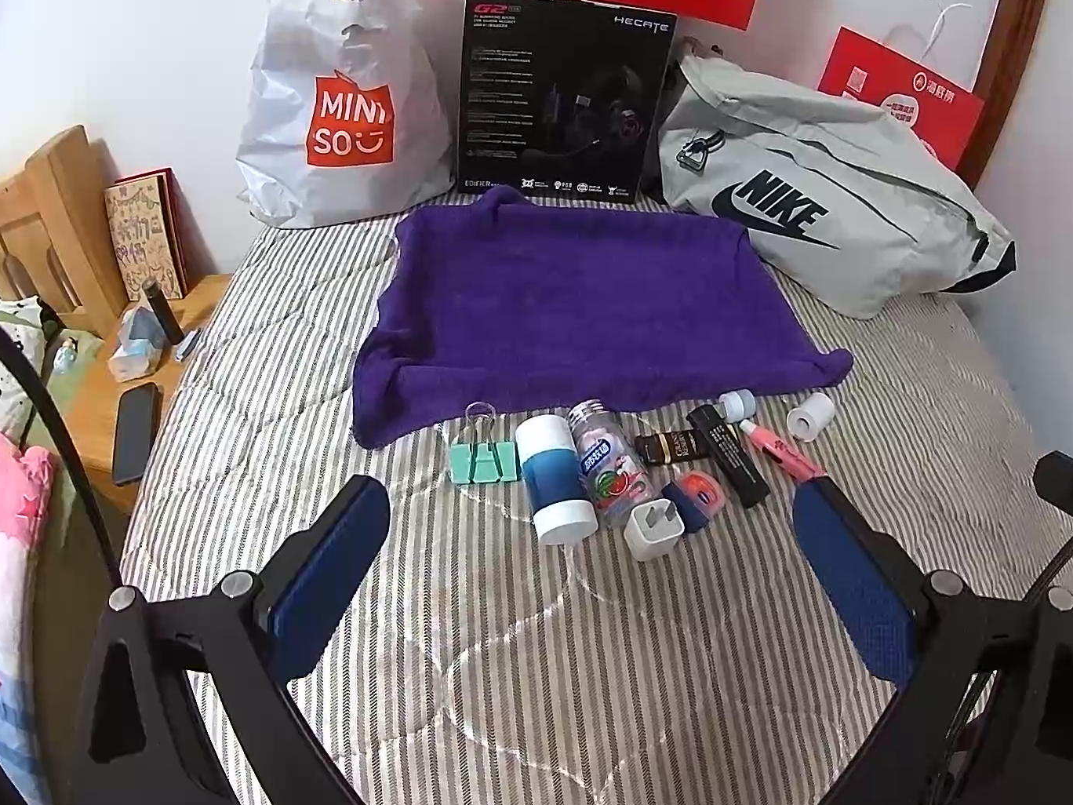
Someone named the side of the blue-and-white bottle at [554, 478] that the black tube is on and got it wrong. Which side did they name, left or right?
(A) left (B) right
A
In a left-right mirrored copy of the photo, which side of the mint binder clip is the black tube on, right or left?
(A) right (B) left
B
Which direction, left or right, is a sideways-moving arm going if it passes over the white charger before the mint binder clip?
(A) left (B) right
A
